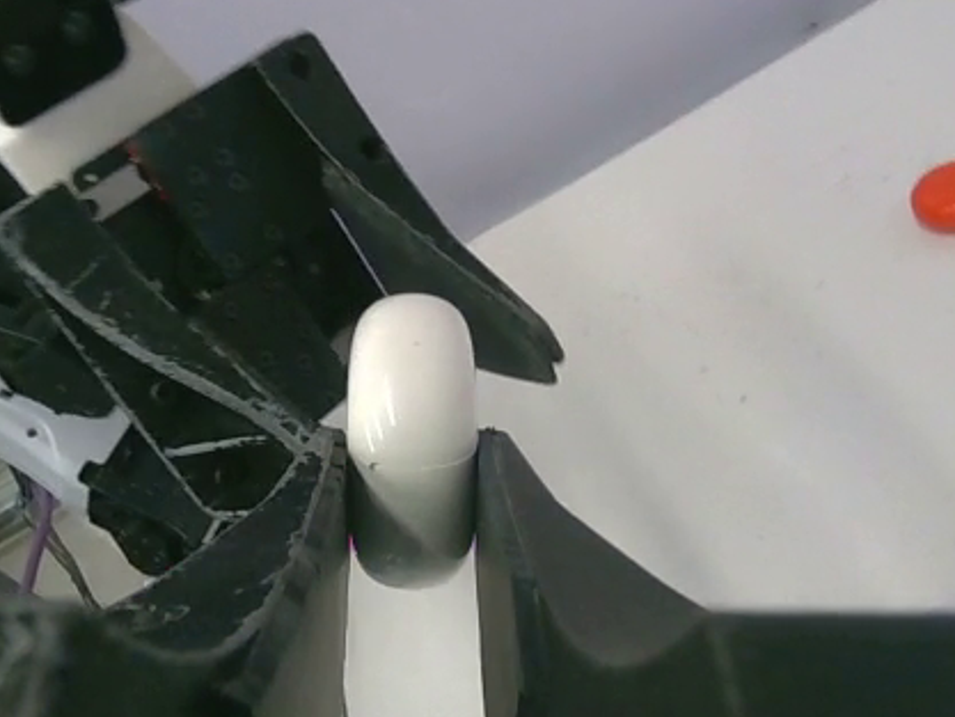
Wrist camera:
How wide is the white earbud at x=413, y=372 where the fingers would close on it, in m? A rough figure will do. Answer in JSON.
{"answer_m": 0.02}

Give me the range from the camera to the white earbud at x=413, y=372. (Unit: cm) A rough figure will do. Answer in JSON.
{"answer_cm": 13}

